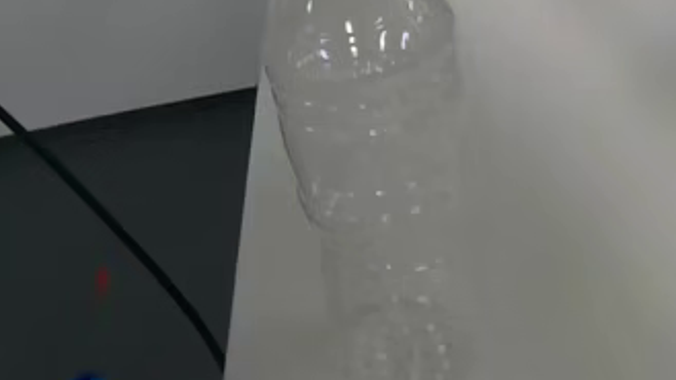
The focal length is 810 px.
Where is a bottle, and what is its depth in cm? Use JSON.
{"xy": [358, 62], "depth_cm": 24.2}
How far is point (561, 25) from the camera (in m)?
0.586
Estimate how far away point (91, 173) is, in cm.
183.7
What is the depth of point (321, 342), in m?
0.358
